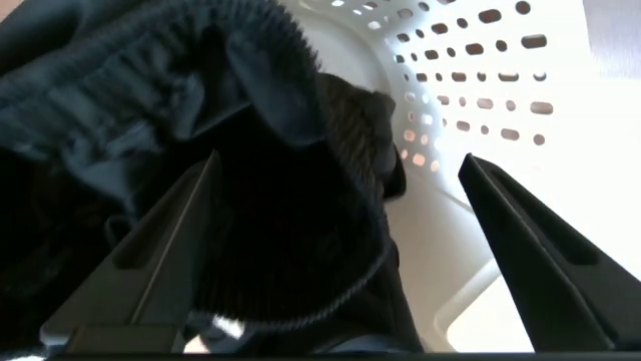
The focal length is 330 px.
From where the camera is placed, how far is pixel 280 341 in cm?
22.5

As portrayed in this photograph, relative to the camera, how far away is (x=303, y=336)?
0.747ft

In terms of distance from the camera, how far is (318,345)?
225 mm

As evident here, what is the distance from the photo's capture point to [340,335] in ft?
0.75

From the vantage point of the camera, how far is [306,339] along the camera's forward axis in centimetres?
22.6

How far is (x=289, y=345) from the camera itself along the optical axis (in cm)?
22.5
